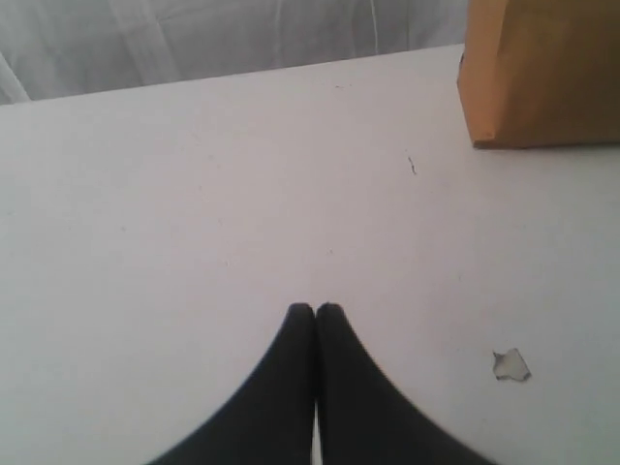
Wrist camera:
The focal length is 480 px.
Give the depth of pixel <415, 60> relative to the camera. Report lengths in cm. Answer: 63.0 cm.
Under 70 cm from the camera, pixel <77, 301>? Answer: Yes.
quick q: pixel <92, 80> under 100 cm from the cam? Answer: Yes.
between pixel <79, 270> and pixel <184, 128> which is further from camera Answer: Pixel <184, 128>.
